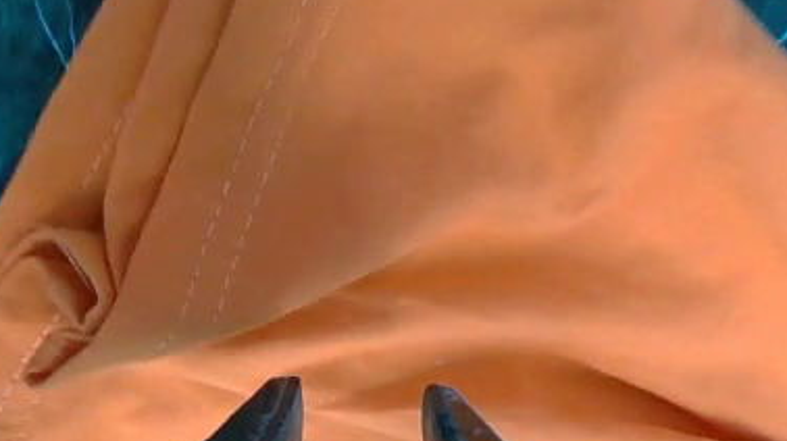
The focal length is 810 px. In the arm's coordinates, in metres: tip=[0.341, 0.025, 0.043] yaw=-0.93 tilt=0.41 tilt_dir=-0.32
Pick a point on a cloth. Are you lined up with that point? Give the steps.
Cloth: at (407, 117)
Where the gripper would land: (322, 323)
Error right in the picture ≈ 0.017 m
Error up in the picture ≈ 0.042 m
Picture right, in the arm's axes = (cos(yaw), sin(yaw)) = (cos(-0.93), sin(-0.93)) = (0.598, -0.802)
Picture up, in the arm's axes = (-sin(yaw), cos(yaw)) = (0.802, 0.598)
Move = error right · picture right + error up · picture up = 0.017 · (0.598, -0.802) + 0.042 · (0.802, 0.598) = (0.044, 0.011) m
Target = tip + move = (0.341, 0.025) + (0.044, 0.011) = (0.385, 0.036) m
Distance to move = √(0.044² + 0.011²) = 0.045 m
Lined up (within 0.02 m)? 0.045 ≥ 0.02, so no
